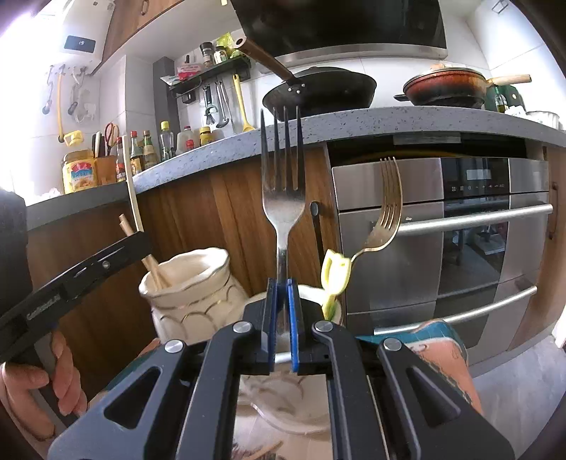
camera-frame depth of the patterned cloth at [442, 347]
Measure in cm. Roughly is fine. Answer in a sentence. In camera coordinates, the patterned cloth at [442, 347] has a depth of 17 cm.
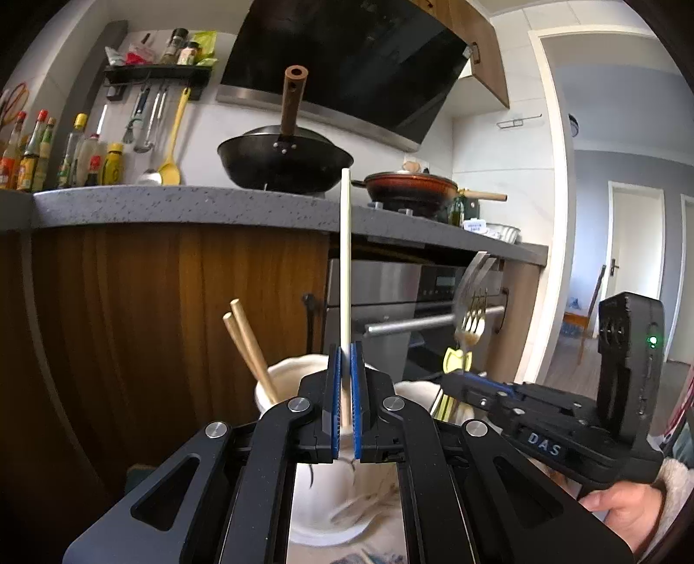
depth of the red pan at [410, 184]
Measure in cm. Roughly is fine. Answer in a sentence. In camera coordinates, the red pan at [410, 184] has a depth of 74 cm.
